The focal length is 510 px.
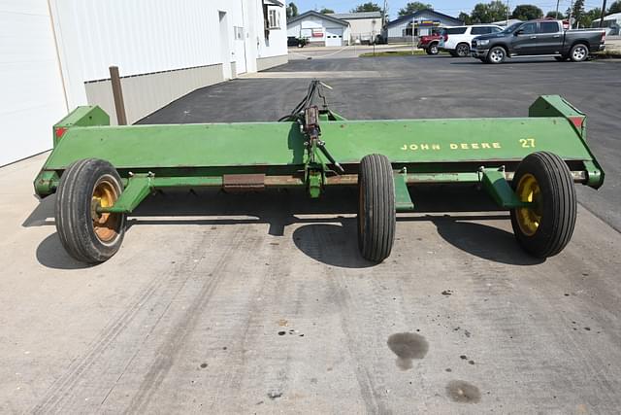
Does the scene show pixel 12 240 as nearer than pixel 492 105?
Yes

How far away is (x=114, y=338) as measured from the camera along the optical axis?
3.16 meters

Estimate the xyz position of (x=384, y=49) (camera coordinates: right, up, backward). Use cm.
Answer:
(834, 1776, -5703)

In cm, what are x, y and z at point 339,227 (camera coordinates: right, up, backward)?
(27, -19, -478)

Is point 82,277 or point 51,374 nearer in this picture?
point 51,374

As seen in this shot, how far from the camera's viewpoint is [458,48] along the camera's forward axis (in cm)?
3306

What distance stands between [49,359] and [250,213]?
8.59 feet

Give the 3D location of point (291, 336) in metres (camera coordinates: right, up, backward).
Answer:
(-0.12, -0.80, -3.13)

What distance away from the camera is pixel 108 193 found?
440cm

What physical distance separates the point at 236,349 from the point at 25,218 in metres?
3.56

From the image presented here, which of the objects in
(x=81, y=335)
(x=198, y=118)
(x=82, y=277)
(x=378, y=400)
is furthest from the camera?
(x=198, y=118)

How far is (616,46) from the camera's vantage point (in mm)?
37906

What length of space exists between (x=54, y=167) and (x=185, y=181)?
134 cm

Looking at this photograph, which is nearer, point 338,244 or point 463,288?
point 463,288

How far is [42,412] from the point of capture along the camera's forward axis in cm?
255

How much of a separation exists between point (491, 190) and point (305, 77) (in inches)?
670

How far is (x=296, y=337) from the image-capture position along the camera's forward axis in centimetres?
312

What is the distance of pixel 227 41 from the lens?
2061 centimetres

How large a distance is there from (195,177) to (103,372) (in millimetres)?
2236

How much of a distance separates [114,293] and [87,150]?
1922 millimetres

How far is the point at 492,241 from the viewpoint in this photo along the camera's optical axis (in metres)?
4.44

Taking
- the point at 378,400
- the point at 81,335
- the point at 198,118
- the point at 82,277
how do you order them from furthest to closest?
1. the point at 198,118
2. the point at 82,277
3. the point at 81,335
4. the point at 378,400

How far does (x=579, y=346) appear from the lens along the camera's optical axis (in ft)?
9.78
